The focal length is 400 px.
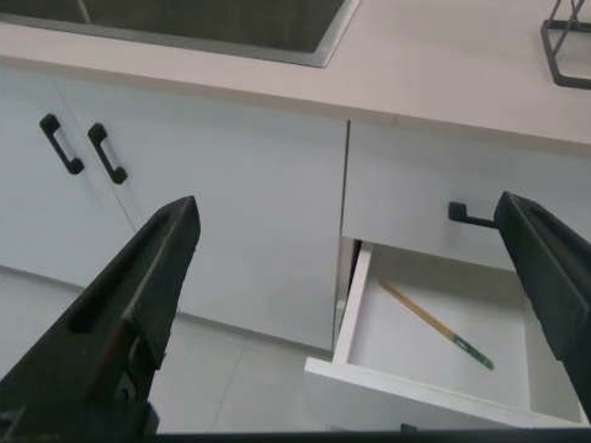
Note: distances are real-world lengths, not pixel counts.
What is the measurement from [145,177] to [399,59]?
0.412m

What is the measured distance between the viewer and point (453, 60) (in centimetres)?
47.0

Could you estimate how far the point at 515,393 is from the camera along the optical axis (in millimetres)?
608

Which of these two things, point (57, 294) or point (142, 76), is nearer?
point (142, 76)

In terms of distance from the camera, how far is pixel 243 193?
598 mm

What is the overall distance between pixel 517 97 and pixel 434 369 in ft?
1.404

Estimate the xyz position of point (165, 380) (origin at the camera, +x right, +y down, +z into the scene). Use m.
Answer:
(-0.299, 0.368, 0.944)

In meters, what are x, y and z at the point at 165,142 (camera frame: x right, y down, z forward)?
(-0.179, -0.110, 0.570)

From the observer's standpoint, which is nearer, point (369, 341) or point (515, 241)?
point (515, 241)

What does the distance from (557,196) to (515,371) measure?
338 millimetres

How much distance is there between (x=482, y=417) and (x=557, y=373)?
0.204m

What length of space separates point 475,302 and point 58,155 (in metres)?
0.745

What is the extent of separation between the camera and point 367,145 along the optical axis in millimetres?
472

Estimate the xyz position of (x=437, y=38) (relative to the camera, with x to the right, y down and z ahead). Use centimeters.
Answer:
(17.9, -23.0, 50.0)

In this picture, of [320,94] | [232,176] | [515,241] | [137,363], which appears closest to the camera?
[137,363]

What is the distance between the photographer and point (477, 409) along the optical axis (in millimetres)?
432

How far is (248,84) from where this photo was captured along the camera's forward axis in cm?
46.4

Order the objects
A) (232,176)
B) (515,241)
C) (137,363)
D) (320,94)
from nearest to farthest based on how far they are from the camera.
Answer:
(137,363), (515,241), (320,94), (232,176)

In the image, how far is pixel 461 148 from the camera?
0.433 meters

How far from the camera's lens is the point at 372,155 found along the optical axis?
1.568ft

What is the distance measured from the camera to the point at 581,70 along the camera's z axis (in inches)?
17.71

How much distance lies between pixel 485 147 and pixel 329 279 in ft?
1.150
